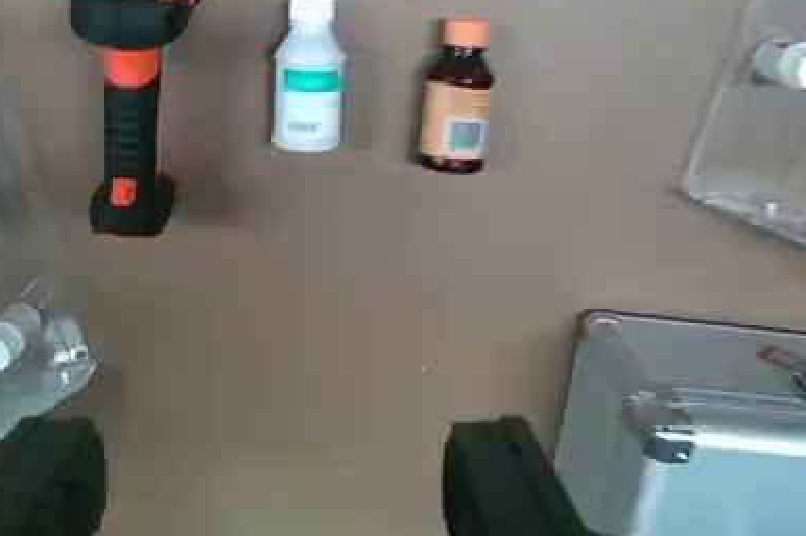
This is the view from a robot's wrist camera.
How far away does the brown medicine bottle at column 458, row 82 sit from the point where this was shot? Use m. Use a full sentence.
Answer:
Measured from the camera, the brown medicine bottle at column 458, row 82 is 0.517 m away.
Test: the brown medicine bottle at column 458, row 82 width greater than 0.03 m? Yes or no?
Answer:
yes
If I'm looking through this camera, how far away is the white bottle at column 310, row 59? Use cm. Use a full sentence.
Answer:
Seen from the camera, the white bottle at column 310, row 59 lies at a depth of 51.4 cm.
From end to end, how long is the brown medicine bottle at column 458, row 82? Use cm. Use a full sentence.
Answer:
Lengthwise, the brown medicine bottle at column 458, row 82 comes in at around 9.9 cm.
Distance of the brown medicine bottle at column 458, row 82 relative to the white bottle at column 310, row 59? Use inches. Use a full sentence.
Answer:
The vector from the white bottle at column 310, row 59 to the brown medicine bottle at column 458, row 82 has a length of 3.8 in.
